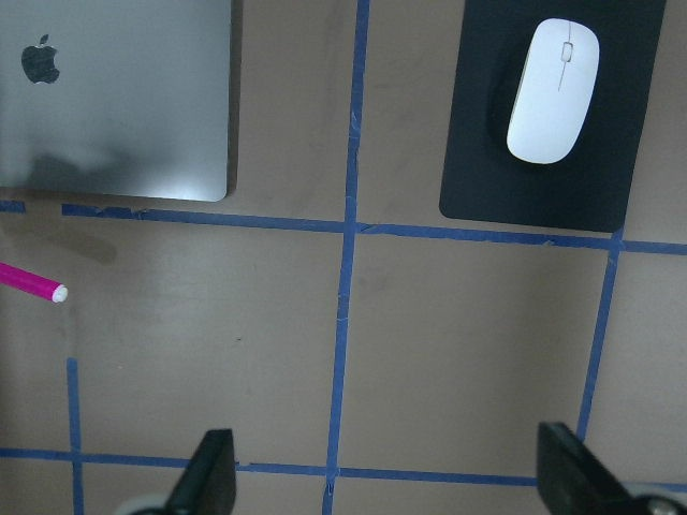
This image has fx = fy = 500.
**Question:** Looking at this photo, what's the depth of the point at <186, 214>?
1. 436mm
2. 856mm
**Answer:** 1. 436mm

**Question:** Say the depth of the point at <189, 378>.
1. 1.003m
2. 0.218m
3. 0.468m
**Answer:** 3. 0.468m

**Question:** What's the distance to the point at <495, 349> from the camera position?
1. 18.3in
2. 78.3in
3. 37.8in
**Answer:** 1. 18.3in

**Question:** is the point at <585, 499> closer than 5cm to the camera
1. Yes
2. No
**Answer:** 2. No

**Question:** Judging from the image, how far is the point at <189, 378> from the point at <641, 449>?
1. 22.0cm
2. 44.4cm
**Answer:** 2. 44.4cm

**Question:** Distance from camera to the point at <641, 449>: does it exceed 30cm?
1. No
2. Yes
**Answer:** 2. Yes

